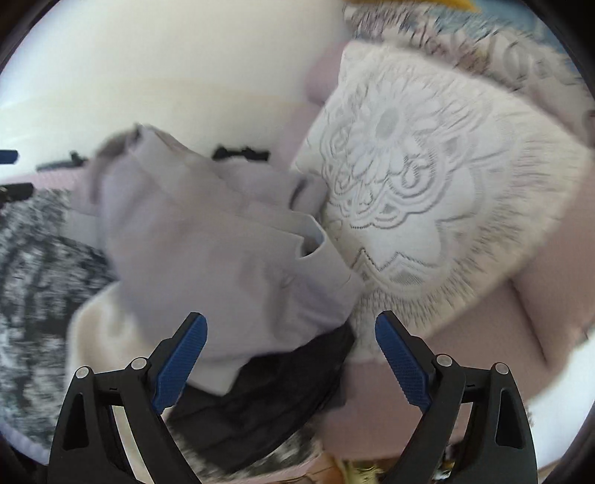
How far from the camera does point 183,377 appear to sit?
0.249 ft

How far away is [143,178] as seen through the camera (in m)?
0.28

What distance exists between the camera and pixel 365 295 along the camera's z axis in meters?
0.29

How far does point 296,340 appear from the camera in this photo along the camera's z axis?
281 millimetres

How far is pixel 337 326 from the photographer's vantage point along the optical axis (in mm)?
288

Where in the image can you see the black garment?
[283, 395]

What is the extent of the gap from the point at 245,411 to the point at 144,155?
426 millimetres

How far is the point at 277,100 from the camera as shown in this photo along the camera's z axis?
0.66 metres

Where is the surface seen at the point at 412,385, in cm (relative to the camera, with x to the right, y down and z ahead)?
(4.4, 5.1, 6.7)

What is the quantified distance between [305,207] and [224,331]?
232 mm

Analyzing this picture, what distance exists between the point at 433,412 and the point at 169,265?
0.28m

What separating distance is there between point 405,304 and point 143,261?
12.64 inches

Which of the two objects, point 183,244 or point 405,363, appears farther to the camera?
point 183,244

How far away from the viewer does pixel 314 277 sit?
0.26 m

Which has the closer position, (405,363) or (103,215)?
(405,363)

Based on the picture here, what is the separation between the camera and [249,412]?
0.865 ft

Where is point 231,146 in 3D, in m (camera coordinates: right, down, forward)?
(-0.234, -0.380, 0.749)
